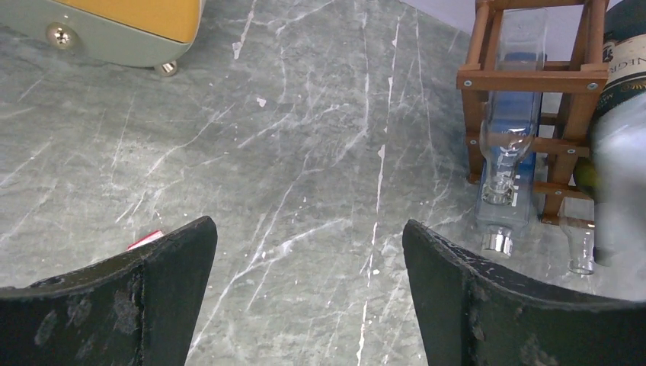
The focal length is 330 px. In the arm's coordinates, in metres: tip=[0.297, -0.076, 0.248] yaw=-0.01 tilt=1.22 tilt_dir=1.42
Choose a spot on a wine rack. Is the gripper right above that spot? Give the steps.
Wine rack: at (575, 78)
Going straight down, the gripper lands at: (236, 260)
Error right in the image ≈ 0.250 m
Error up in the image ≈ 0.152 m
Image right, in the arm's axes = (cos(yaw), sin(yaw)) = (cos(-0.01), sin(-0.01)) = (1.000, -0.010)
Image up, in the arm's axes = (-sin(yaw), cos(yaw)) = (0.010, 1.000)
Move = error right × image right + error up × image up = 0.250 × (1.000, -0.010) + 0.152 × (0.010, 1.000) = (0.252, 0.149) m
Goal = tip + move = (0.297, -0.076) + (0.252, 0.149) = (0.549, 0.073) m
Distance to move = √(0.252² + 0.149²) = 0.293 m
Lined up (within 0.02 m)? 0.293 ≥ 0.02, so no
